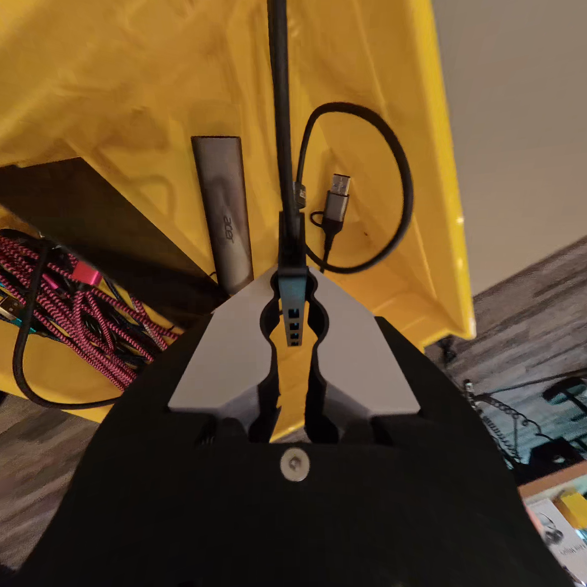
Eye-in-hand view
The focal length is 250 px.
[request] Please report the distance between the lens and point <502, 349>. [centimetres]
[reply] Roughly 181.3 centimetres from the viewpoint.
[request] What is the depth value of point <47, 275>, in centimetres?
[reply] It's about 15.9 centimetres away.
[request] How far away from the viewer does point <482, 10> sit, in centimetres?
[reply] It's 14.9 centimetres away.
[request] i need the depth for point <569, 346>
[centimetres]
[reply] I'd estimate 200.4 centimetres.
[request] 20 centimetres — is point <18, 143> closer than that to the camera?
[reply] Yes.
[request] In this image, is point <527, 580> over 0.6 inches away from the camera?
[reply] Yes.
